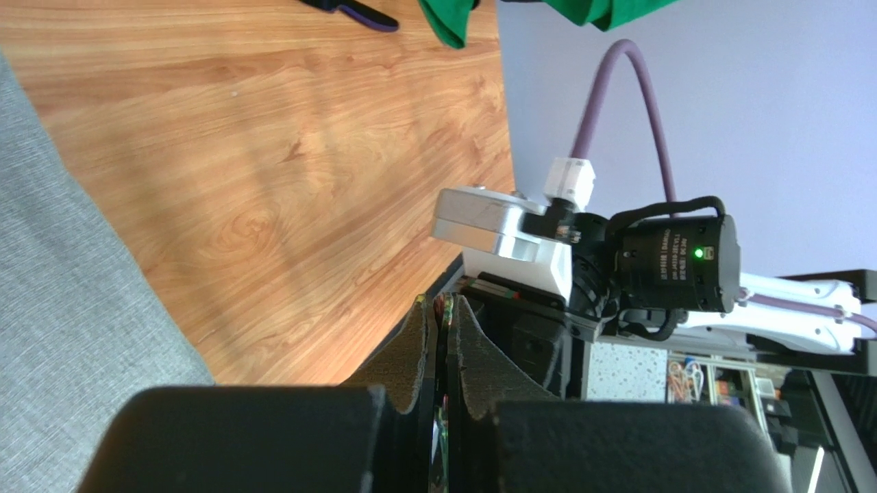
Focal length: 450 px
Operator: Fingertips: closer than 8 centimeters to the cloth at x=96, y=346?
Options: Yes | No
Robot: No
